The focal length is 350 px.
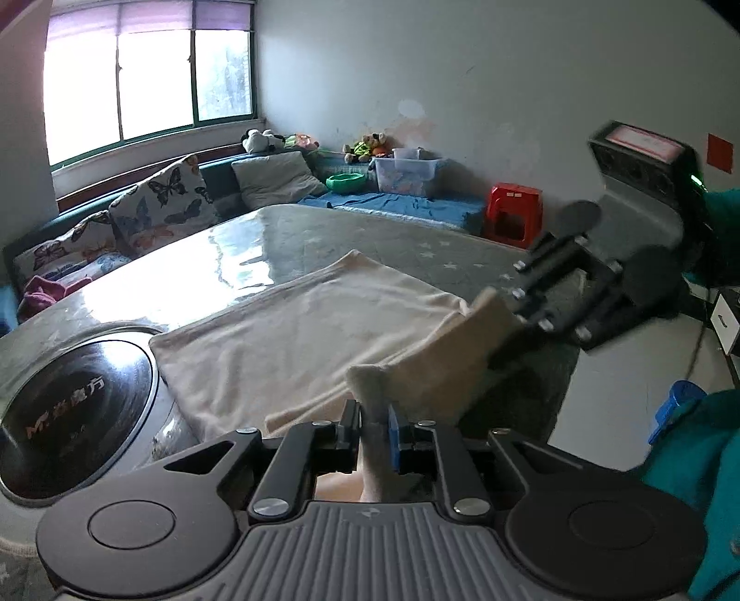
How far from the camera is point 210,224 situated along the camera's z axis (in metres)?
1.793

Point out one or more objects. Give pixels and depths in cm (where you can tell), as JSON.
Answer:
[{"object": "table", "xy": [347, 231], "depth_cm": 57.3}, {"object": "teal sleeve", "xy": [694, 463]}, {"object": "round black hotplate", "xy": [70, 407]}, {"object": "cream garment", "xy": [287, 333], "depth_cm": 31.3}, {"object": "red stool", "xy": [514, 213], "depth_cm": 173.1}]

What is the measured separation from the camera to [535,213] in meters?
1.689

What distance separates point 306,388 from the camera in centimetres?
24.9

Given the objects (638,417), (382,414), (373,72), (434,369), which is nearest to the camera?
(382,414)

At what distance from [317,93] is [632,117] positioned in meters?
2.325

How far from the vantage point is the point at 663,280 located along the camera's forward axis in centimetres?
14.7

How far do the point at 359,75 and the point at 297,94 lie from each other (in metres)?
0.682

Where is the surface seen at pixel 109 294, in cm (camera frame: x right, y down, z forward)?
(-41.1, -4.9, 41.8)

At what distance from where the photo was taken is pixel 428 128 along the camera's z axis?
2.036 meters

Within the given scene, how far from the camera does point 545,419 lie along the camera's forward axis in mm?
226

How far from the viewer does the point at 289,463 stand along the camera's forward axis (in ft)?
0.266

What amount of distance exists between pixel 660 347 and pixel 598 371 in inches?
22.65

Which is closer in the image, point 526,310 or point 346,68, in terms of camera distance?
point 526,310

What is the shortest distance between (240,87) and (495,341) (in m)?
3.510

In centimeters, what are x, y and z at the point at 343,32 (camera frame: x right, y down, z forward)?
(-22.5, -224.2, 190.4)

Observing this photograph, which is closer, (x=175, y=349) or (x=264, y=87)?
(x=175, y=349)

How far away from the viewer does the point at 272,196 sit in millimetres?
2074
